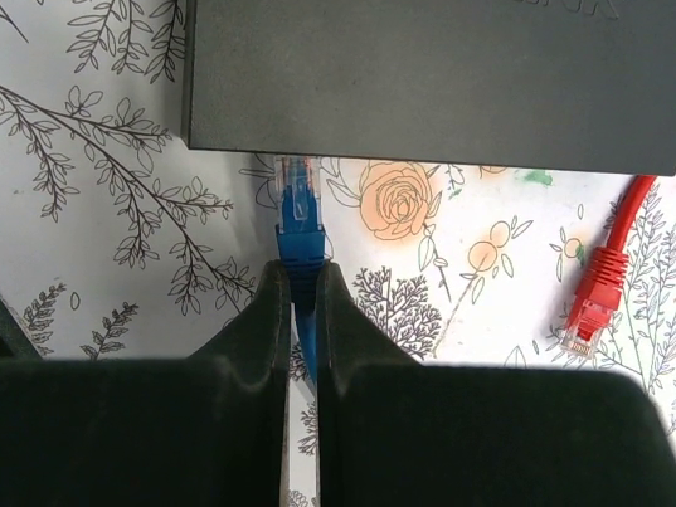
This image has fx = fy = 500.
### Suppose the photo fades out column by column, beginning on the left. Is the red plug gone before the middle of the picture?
no

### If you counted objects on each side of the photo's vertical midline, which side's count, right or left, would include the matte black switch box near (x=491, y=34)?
right

